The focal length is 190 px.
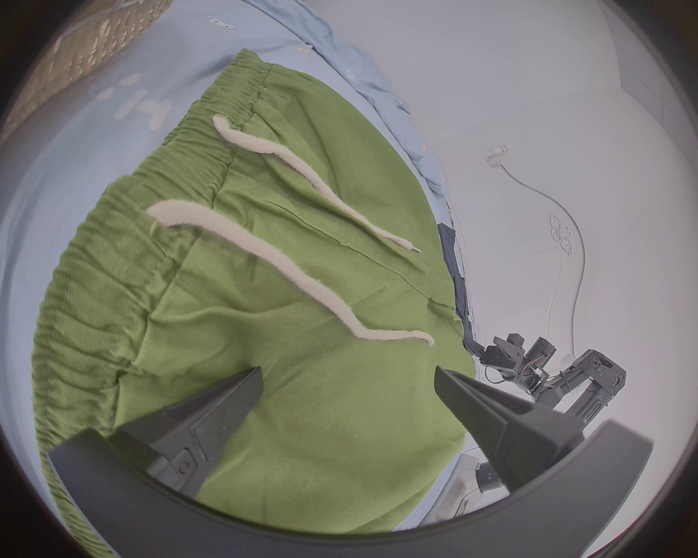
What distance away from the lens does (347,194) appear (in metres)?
0.15

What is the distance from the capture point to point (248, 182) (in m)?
0.08

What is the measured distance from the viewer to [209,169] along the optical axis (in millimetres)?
65

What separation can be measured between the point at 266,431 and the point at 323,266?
0.09m

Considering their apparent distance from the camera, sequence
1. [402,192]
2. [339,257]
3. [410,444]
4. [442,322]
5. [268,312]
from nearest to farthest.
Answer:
[268,312]
[339,257]
[410,444]
[402,192]
[442,322]

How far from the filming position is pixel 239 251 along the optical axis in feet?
0.20

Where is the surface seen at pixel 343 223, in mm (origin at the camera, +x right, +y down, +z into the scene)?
(-3, -38, 124)

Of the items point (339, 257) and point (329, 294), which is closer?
point (329, 294)

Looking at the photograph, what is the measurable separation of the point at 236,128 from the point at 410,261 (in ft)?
0.56

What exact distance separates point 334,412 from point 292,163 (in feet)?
0.49

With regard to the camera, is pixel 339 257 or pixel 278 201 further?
pixel 339 257

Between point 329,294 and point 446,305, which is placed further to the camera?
point 446,305

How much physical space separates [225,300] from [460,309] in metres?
0.56

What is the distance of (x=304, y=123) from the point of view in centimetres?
10.7

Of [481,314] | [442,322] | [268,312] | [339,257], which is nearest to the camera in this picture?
[268,312]

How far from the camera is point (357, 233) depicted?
0.434ft

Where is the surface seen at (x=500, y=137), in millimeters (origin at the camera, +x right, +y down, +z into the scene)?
(1092, -1028, 919)

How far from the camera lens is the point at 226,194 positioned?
0.230 feet

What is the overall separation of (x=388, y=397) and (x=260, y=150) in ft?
0.63

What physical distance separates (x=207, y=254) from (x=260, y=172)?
5.8cm

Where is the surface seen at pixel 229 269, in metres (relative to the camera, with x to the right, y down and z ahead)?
(-0.042, -0.004, 0.060)

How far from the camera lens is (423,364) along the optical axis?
19.2cm

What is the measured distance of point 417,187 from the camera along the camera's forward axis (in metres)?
0.27
